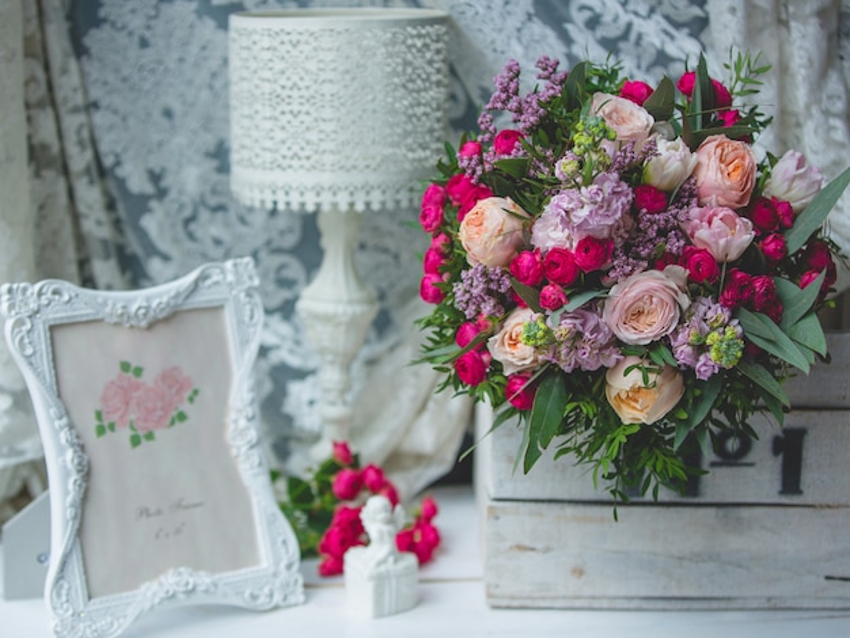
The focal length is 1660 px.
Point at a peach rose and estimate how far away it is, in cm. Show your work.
Location: (647, 304)
Opposite edges: (611, 329), (686, 277)
Apparent size = √((686 - 611)² + (329 - 277)²) = 91 px
Real size ≈ 6.6 cm
Depth = focal length × real size / apparent size = 1660 × 6.6 / 91 = 120.4 cm
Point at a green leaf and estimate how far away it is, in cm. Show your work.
Location: (545, 417)
Opposite edges: (527, 473), (558, 373)
Apparent size = √((558 - 527)² + (473 - 373)²) = 105 px
Real size ≈ 7.8 cm
Depth = focal length × real size / apparent size = 1660 × 7.8 / 105 = 123.3 cm
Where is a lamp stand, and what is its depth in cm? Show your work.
Location: (336, 322)
Opposite edges: (327, 455), (341, 211)
Apparent size = √((341 - 327)² + (455 - 211)²) = 244 px
Real size ≈ 22.9 cm
Depth = focal length × real size / apparent size = 1660 × 22.9 / 244 = 155.8 cm
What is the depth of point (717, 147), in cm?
125.3
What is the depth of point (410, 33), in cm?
143.8
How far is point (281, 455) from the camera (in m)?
1.690
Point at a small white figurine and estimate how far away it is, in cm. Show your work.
Location: (380, 565)
Opposite edges: (379, 616), (380, 496)
Apparent size = √((380 - 379)² + (616 - 496)²) = 120 px
Real size ≈ 10.2 cm
Depth = focal length × real size / apparent size = 1660 × 10.2 / 120 = 141.1 cm
